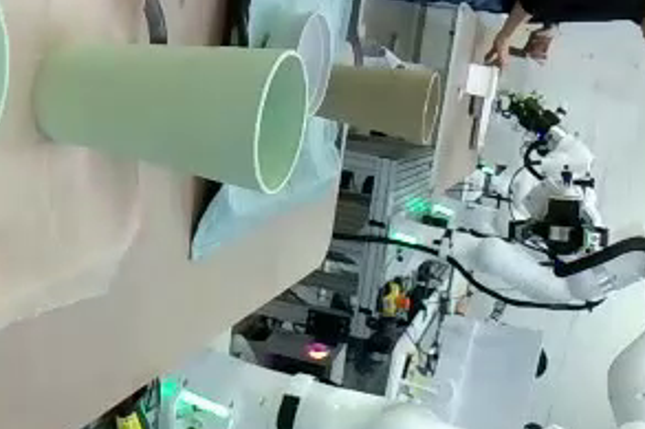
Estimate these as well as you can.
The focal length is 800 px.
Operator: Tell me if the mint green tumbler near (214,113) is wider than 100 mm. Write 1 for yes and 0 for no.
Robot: 0
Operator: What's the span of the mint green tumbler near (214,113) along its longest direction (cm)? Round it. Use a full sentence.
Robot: The span of the mint green tumbler near (214,113) along its longest direction is 18 cm.
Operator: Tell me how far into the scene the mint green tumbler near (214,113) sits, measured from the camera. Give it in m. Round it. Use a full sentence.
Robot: The camera sees the mint green tumbler near (214,113) at a depth of 0.44 m.
